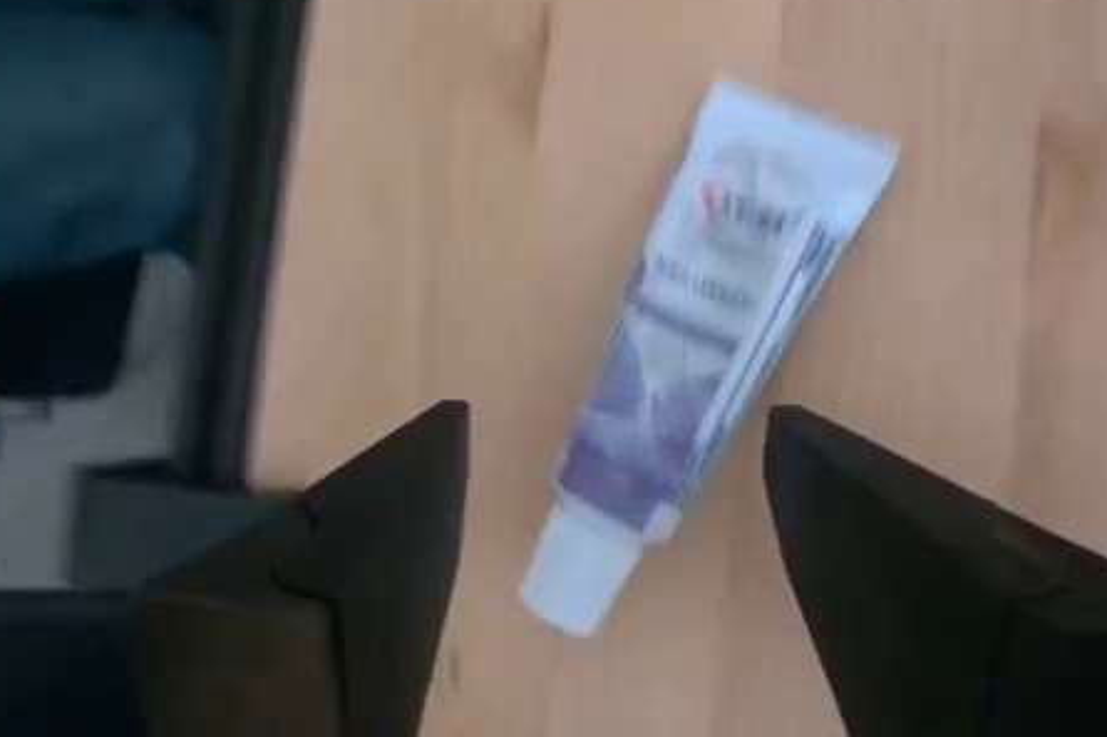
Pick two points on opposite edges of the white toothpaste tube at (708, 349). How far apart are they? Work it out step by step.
Physical size ≈ 9.9 cm
Endpoints: (590, 633), (806, 115)
Apparent size = √((806 - 590)² + (633 - 115)²) = 561 px
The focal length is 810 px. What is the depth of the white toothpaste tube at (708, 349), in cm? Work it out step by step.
Distance = focal length × physical size / apparent size = 810 × 9.9 / 561 = 14.3 cm
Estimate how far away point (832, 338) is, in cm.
14.6
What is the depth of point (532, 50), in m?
0.16
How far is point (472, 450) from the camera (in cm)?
16.0
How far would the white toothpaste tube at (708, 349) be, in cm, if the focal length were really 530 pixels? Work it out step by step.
Distance = focal length × physical size / apparent size = 530 × 9.9 / 561 = 9.4 cm
